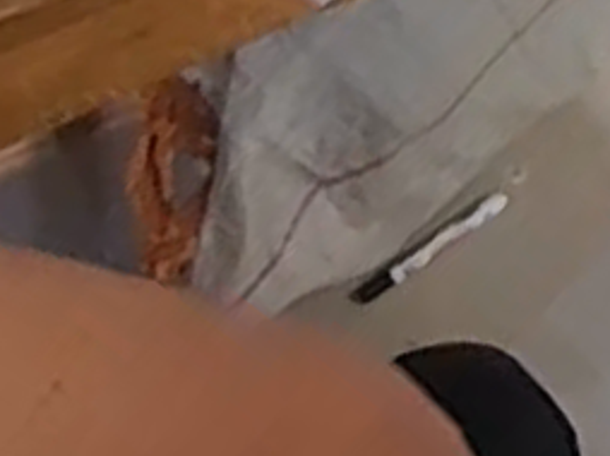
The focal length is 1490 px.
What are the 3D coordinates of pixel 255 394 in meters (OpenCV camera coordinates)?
(-0.010, 0.033, 0.295)

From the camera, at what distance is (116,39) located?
21.90 inches

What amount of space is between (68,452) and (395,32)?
70.9 centimetres

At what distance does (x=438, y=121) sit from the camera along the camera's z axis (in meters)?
1.029

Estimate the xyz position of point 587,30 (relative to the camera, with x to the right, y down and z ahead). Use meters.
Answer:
(0.209, -0.147, 1.093)

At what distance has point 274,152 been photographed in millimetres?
980

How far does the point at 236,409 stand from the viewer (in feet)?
0.951

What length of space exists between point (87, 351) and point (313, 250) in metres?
0.800

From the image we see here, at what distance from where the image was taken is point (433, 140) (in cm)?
105.0

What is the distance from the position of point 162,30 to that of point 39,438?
31.4 centimetres

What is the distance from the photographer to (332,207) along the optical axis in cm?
104.8

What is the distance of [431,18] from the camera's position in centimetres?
96.0

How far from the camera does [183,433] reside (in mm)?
283

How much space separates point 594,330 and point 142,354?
0.947 meters

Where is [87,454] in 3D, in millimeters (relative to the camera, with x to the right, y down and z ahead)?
(-39, 41, 273)

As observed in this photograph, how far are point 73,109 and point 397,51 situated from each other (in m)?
0.404

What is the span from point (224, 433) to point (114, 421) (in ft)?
0.075

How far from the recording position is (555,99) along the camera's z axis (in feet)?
3.833
